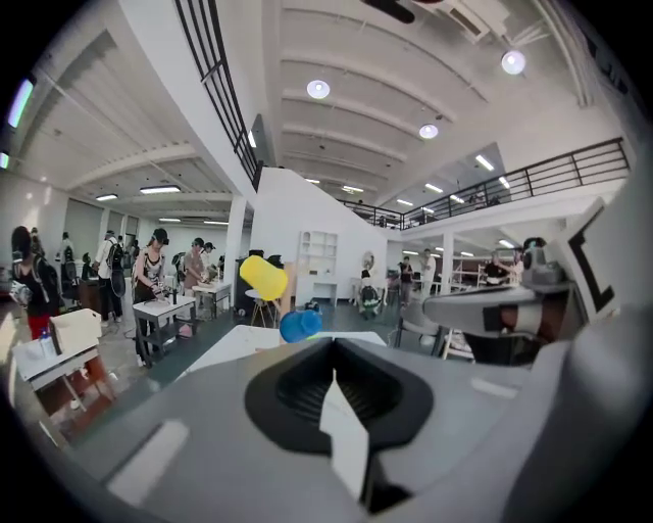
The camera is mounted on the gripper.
how far apart the yellow cup near (268, 278) and the point at (305, 181)
[a] 2.84 metres
[b] 4.41 metres
[b] 4.41 metres
Which is the more faraway one, the yellow cup near (268, 278) or the point at (227, 131)?
[a] the point at (227, 131)
[b] the yellow cup near (268, 278)
[a] the point at (227, 131)
Which is farther out, the point at (325, 400) or the point at (305, 181)?
[a] the point at (305, 181)
[b] the point at (325, 400)
[a] the point at (305, 181)
Please identify which of the point at (231, 236) and the point at (314, 131) is nearest the camera.
[a] the point at (314, 131)
[b] the point at (231, 236)
[b] the point at (231, 236)
